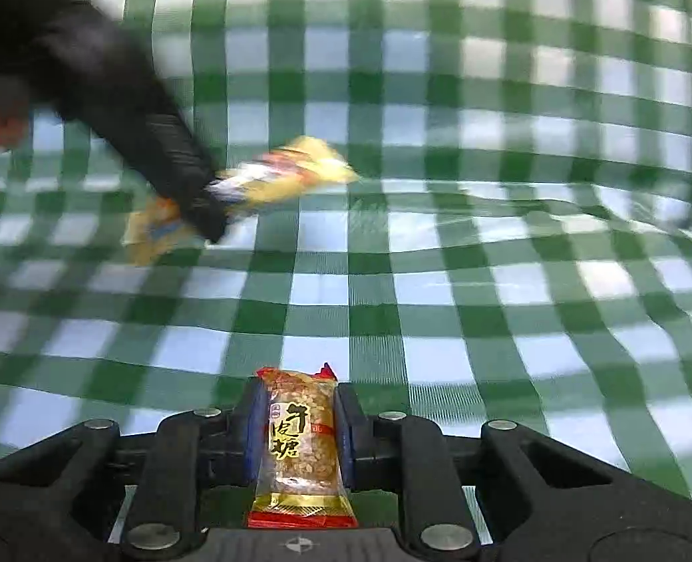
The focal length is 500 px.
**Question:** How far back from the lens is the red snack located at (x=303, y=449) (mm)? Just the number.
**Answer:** 113

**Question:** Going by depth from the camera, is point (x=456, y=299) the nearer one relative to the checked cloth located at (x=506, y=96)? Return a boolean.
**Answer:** True

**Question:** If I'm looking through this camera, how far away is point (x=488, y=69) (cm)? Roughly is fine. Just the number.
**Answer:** 34

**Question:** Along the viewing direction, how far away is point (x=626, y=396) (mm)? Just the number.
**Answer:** 208

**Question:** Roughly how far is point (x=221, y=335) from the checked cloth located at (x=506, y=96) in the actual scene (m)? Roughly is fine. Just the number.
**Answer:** 0.27

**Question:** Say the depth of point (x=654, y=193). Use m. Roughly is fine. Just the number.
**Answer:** 0.36

